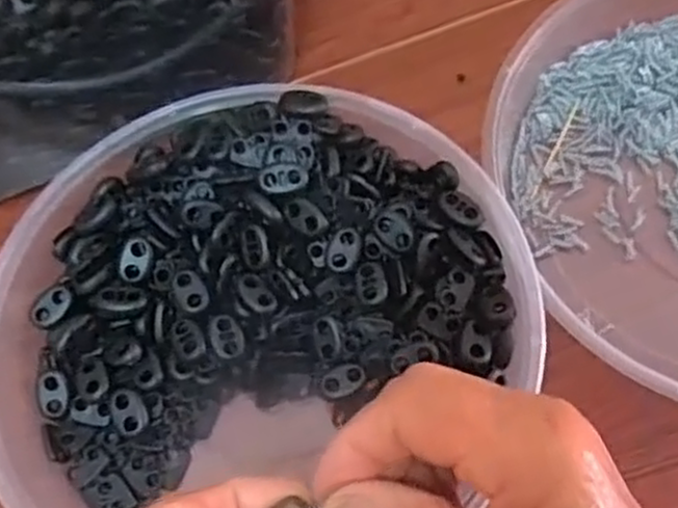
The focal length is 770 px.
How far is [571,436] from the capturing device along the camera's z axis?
188 millimetres

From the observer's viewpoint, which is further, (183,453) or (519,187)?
(519,187)

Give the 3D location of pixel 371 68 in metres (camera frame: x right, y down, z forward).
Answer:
(0.018, -0.101, 0.426)

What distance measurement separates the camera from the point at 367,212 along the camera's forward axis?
13.23 inches

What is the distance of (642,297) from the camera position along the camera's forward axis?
34.3 cm

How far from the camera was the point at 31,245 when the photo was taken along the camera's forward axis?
347 millimetres

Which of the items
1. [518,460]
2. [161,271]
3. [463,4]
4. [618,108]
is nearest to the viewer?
[518,460]

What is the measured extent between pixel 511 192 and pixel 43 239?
0.214 meters

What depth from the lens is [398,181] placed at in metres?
0.347

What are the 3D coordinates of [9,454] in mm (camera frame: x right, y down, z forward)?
(-127, 78, 305)

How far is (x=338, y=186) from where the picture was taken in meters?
0.340

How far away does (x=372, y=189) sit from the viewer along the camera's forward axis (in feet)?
1.121

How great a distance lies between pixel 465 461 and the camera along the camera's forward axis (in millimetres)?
195

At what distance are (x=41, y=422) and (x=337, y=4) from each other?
267 mm

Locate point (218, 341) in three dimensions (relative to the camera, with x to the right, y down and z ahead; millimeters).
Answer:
(-51, 37, 331)

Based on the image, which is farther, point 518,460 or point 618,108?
point 618,108

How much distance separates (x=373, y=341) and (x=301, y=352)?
0.104ft

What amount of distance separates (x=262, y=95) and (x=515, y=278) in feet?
0.472

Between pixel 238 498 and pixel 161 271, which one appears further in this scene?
pixel 161 271

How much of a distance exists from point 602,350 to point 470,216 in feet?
0.259

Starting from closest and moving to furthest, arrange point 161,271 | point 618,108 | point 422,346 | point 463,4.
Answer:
1. point 422,346
2. point 161,271
3. point 618,108
4. point 463,4

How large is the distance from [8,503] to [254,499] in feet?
0.386

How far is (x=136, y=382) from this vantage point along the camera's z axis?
0.331m
